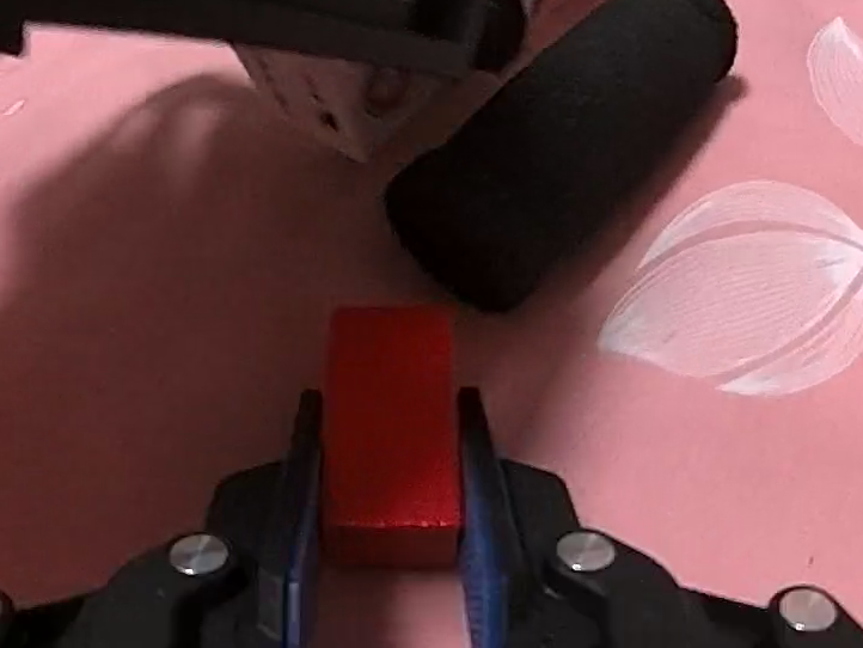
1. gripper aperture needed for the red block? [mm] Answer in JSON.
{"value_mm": 20}
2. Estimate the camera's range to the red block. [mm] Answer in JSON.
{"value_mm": 104}
